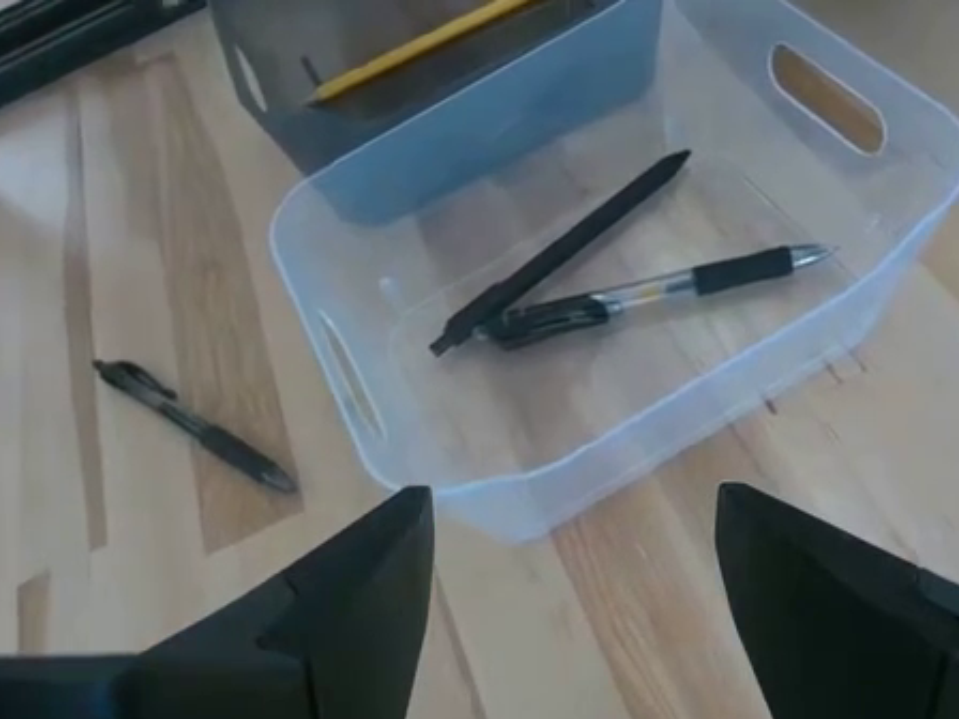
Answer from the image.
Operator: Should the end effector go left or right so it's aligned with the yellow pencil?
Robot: Left.
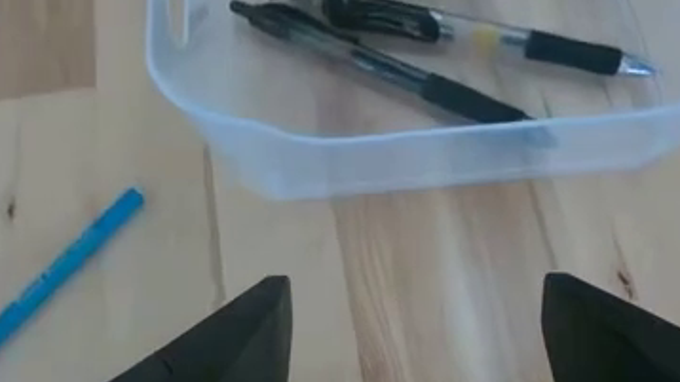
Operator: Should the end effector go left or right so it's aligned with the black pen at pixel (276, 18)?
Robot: Left.
